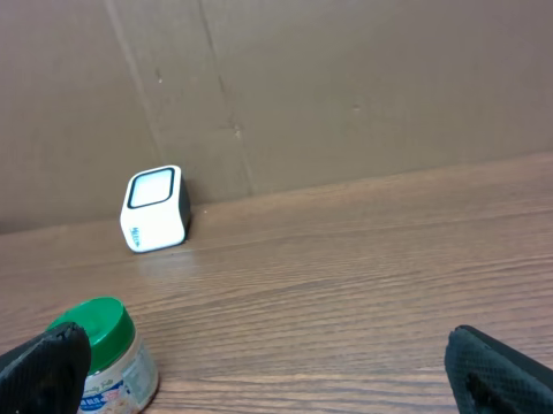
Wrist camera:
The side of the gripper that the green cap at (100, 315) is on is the left.
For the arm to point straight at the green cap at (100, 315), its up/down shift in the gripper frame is 130 mm down.
